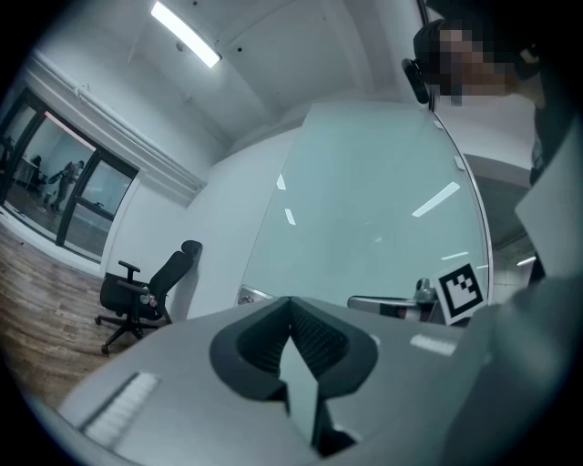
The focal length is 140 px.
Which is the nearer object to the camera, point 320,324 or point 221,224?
point 320,324

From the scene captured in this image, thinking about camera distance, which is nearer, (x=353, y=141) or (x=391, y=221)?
(x=391, y=221)

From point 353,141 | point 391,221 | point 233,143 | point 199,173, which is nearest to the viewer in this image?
point 391,221

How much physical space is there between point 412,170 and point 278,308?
21.58 inches

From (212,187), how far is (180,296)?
1.36 meters

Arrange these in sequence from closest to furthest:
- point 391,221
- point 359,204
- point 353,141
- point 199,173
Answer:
point 391,221 < point 359,204 < point 353,141 < point 199,173

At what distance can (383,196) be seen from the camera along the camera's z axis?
37.1cm

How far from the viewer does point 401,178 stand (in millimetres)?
360

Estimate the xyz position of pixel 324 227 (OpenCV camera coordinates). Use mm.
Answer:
(102, -16, 427)

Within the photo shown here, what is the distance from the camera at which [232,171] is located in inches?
59.61

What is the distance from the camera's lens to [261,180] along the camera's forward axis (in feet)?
3.60

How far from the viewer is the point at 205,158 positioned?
6.851 ft

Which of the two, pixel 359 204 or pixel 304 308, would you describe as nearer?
pixel 304 308

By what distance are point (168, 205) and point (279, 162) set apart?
2046 millimetres

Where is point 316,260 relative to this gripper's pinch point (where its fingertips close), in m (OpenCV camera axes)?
(0.063, 0.032, 0.290)

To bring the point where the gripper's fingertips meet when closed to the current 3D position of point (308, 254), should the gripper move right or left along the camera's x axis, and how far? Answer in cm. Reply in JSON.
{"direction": "right", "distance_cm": 4.1}

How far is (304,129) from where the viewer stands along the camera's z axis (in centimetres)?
72.0

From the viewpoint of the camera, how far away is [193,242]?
121.3 cm

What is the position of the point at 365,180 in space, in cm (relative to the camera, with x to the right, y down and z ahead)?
(24.8, -17.5, 41.8)

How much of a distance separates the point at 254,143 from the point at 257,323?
204.4 centimetres

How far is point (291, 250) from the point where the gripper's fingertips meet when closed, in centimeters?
34.2

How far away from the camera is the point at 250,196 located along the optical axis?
1.08 meters

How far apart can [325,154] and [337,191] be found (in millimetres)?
226

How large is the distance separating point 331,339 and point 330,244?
13.78 inches

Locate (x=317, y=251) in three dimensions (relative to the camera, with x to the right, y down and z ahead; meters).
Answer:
(0.075, 0.059, 0.408)

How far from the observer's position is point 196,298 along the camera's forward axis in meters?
0.92

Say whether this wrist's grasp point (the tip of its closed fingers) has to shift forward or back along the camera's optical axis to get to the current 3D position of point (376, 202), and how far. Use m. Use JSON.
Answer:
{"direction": "forward", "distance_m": 0.265}
